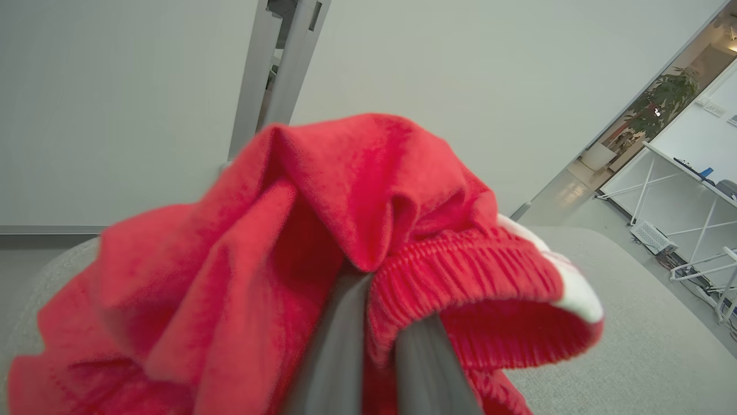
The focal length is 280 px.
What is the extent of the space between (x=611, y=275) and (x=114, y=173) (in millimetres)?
829

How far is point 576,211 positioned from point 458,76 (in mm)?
2211

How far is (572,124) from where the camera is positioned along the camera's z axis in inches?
30.82

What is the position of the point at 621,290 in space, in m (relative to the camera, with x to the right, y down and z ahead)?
(0.426, 0.140, 0.461)

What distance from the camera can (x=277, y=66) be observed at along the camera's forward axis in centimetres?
39.5

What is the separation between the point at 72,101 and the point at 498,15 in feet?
2.051

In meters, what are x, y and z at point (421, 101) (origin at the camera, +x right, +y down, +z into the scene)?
(0.101, -0.199, 0.529)

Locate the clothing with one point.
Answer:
[357,184]

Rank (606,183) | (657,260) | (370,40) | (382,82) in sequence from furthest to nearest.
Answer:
(606,183), (657,260), (382,82), (370,40)

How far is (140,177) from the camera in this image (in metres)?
0.420

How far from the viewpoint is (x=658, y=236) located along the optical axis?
2.266 m

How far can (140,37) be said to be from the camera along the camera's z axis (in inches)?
12.20

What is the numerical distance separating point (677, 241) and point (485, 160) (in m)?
2.786

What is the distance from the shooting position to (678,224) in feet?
7.449

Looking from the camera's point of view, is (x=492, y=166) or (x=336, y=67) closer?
(x=336, y=67)

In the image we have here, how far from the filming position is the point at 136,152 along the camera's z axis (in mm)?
393

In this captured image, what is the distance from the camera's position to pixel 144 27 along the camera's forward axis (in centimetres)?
30.5

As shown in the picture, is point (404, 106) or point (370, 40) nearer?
point (370, 40)
